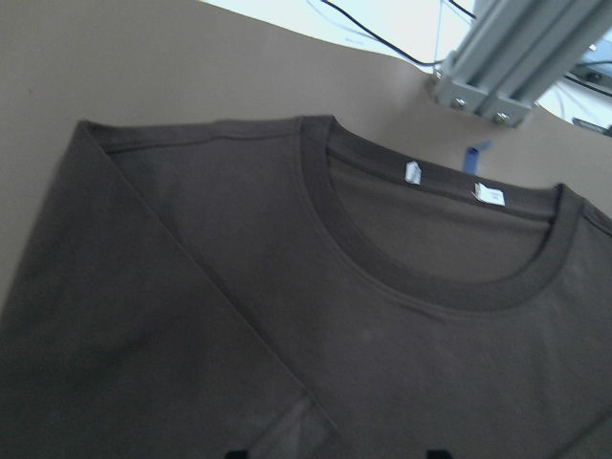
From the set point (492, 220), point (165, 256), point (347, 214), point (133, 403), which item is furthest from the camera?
point (492, 220)

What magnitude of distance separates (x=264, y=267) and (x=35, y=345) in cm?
11.6

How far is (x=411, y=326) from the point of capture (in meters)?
0.252

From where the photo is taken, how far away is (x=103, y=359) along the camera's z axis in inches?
8.39

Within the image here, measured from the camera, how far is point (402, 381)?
23.8 centimetres

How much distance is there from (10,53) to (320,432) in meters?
0.286

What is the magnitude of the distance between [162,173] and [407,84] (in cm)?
18.7

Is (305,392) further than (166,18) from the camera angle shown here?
No

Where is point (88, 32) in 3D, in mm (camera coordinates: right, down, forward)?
(-142, -130, 289)

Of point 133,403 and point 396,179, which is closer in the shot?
point 133,403

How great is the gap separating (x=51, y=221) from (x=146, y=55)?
127mm

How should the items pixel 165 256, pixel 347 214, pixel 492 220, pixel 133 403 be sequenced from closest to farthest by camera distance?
pixel 133 403, pixel 165 256, pixel 347 214, pixel 492 220

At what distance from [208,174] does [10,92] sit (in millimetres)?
126

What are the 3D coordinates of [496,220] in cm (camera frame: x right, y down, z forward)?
(12.6, -0.8, 29.4)

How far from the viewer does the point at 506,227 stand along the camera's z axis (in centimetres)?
29.4

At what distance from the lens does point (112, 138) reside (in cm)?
26.1

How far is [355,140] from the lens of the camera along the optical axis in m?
0.297

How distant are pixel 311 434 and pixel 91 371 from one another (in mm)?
109

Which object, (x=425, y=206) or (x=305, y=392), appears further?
(x=425, y=206)

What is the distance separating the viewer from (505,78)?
29.3cm

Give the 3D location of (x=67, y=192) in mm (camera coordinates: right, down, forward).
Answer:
(-130, -22, 242)

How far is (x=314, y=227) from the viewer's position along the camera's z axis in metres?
0.265

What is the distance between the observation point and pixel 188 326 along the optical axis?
0.745 ft
